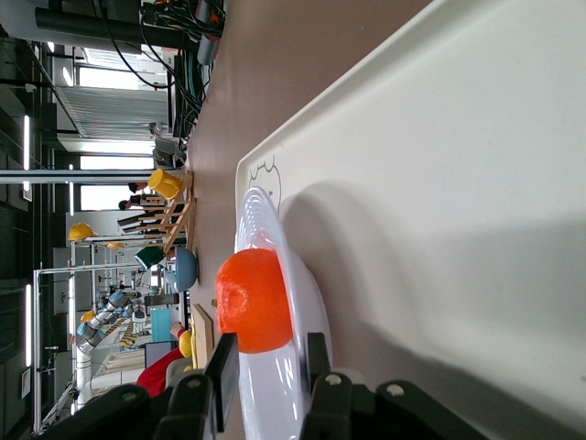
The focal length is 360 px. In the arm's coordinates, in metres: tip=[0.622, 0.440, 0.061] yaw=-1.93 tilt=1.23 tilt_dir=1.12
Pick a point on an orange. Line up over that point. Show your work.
Orange: pixel (251, 295)
Spot straight below the gripper: (372, 335)
Error right in the image ≈ -0.047 m
Error up in the image ≈ 0.014 m
Image right, in the arm's axes = (cos(yaw), sin(yaw)) = (cos(-1.93), sin(-1.93)) = (-0.352, -0.936)
Image up, in the arm's axes = (-sin(yaw), cos(yaw)) = (0.936, -0.352)
Move = error right · image right + error up · image up = -0.047 · (-0.352, -0.936) + 0.014 · (0.936, -0.352) = (0.030, 0.039) m
Goal = tip + move = (0.622, 0.440) + (0.030, 0.039) = (0.652, 0.479) m
Distance to move = √(0.030² + 0.039²) = 0.049 m
Lined up before the move (within 0.02 m)? 0.049 ≥ 0.02, so no
